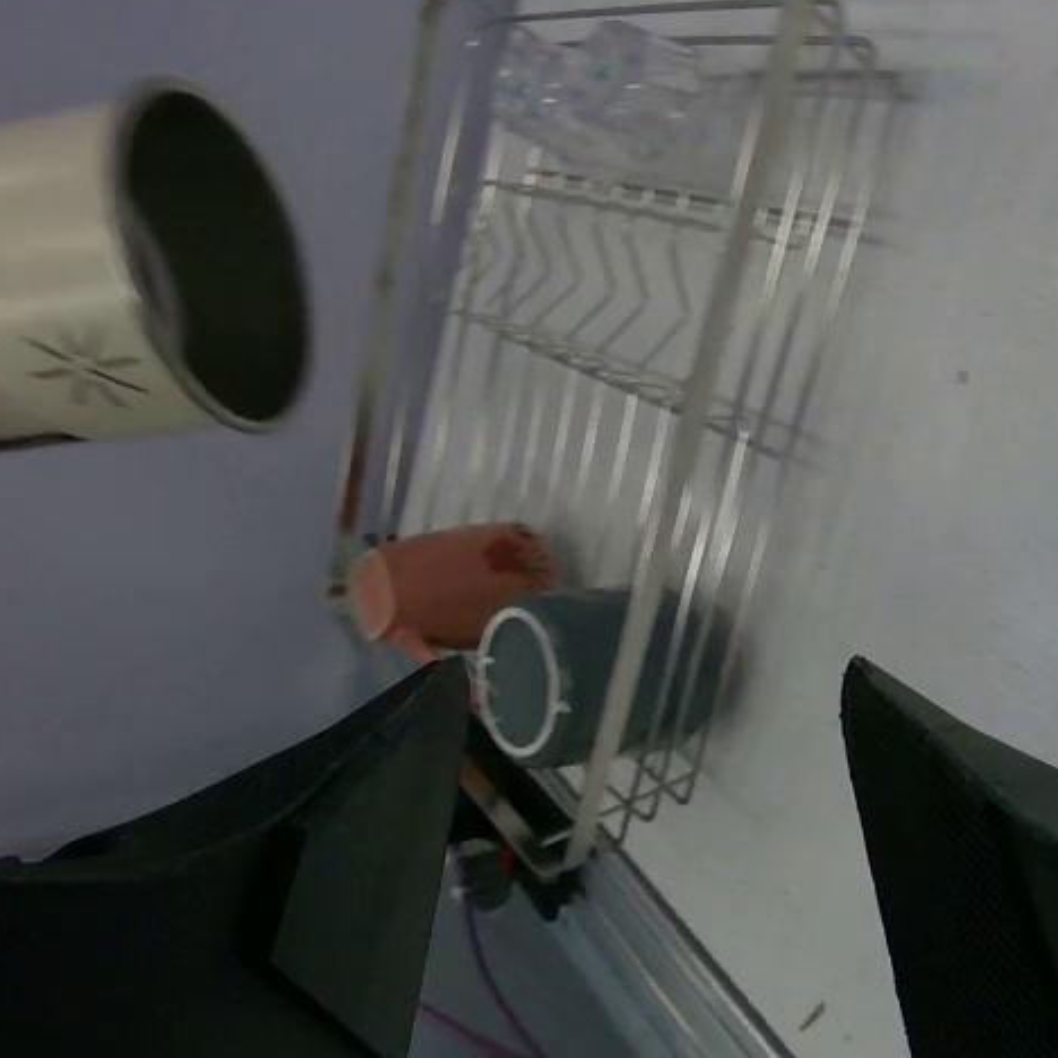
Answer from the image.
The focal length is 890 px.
**Give me the range from the camera to the rack at [611, 389].**
55.5 centimetres

**Give me the range from the camera to the mug at [109, 267].**
16.6 centimetres

**Give me the range from the camera to the orange-red cup at [437, 584].**
51.1 centimetres

